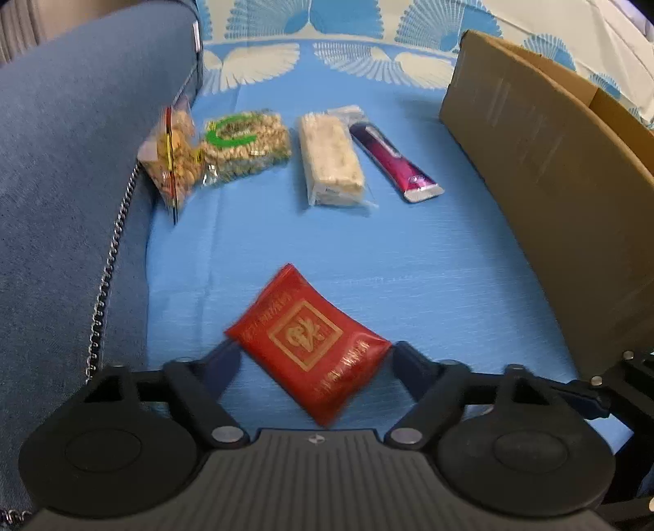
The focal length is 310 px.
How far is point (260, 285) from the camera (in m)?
0.185
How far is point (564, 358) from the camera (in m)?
0.159
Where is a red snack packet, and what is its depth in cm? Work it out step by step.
Pixel: (314, 349)
Edge pixels: (276, 380), (338, 309)
Apparent size = √((338 - 276)² + (380 - 309)²) = 94 px
Actual size ≈ 4.8 cm
Depth = focal length · actual size / apparent size = 310 · 4.8 / 94 = 15.8 cm
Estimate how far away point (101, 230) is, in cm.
14.1
